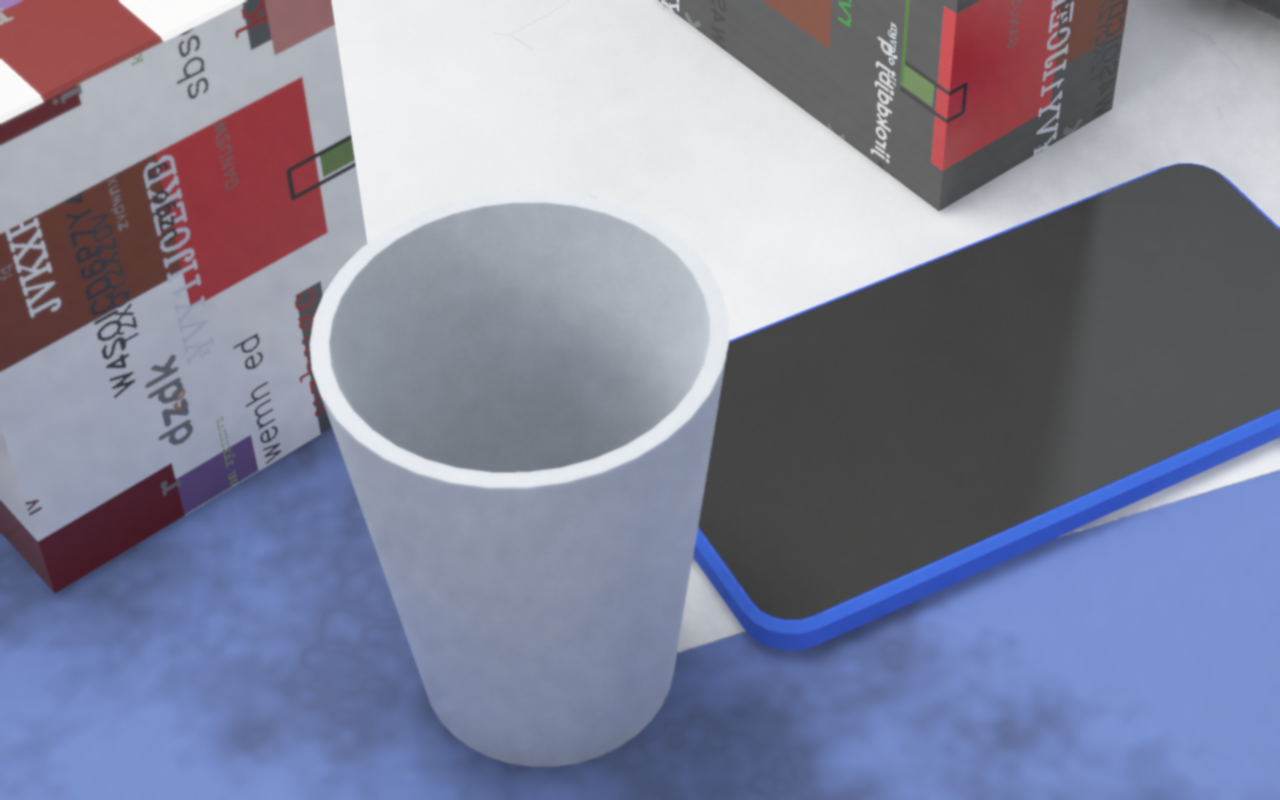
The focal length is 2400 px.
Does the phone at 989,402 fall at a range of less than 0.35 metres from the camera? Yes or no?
No.
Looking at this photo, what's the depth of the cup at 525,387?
The z-distance from the camera to the cup at 525,387 is 0.44 metres.
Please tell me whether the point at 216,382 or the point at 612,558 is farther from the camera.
Of the two, the point at 216,382 and the point at 612,558, the farther is the point at 216,382.
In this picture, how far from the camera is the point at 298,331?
The camera depth at the point at 298,331 is 0.47 metres.
